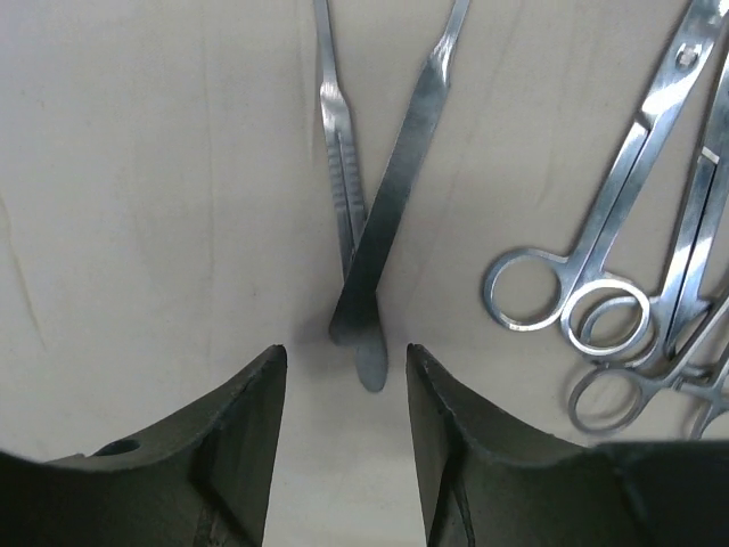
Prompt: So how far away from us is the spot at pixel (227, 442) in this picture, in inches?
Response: 3 in

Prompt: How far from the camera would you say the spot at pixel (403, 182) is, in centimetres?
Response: 14 cm

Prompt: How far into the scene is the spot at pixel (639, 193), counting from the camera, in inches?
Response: 5 in

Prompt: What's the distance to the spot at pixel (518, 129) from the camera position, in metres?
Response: 0.13 m

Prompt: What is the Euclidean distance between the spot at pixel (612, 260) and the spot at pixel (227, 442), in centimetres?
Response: 12 cm

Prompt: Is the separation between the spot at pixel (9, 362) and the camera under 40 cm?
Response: Yes

